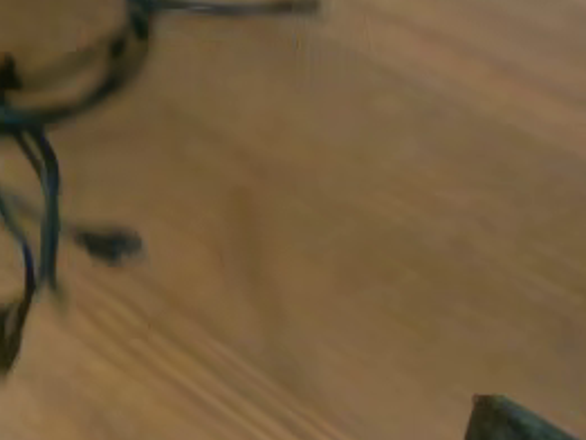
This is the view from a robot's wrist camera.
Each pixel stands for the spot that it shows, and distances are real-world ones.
The point at x=477, y=389 and the point at x=333, y=230 sit about 5.0 in from each other.
The range from the camera to the point at x=324, y=223 is 19.8 in.
The point at x=499, y=373 lies at a distance from the point at x=488, y=382 of about 0.3 in.
The point at x=48, y=79 appears at a camera distance of 20.9 in.
